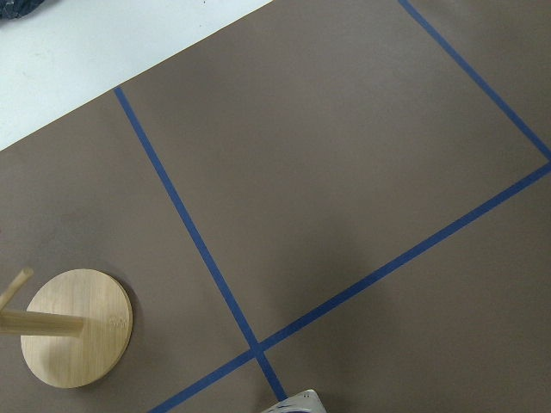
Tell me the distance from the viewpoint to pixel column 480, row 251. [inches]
17.0 inches.

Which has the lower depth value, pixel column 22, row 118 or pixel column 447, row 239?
Pixel column 447, row 239.

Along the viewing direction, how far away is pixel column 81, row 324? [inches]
17.4 inches.

